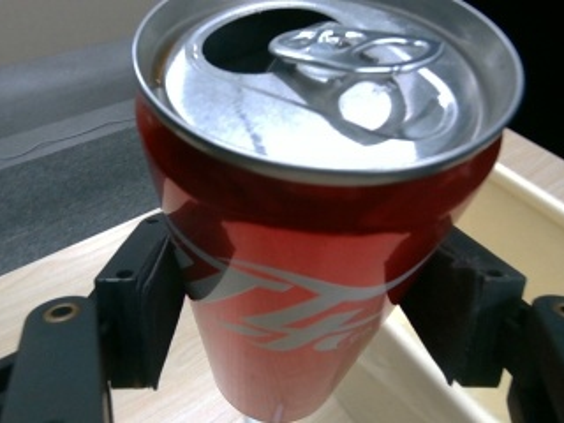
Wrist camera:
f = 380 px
the can seen at (311, 238) z distance from camera:
5.5cm
the spot at (529, 369) z distance from camera:
6.5cm
the spot at (198, 231) z distance from camera:
6.2cm
the spot at (464, 284) z distance from camera:
7.4cm
the spot at (499, 219) z distance from camera:
28.6cm
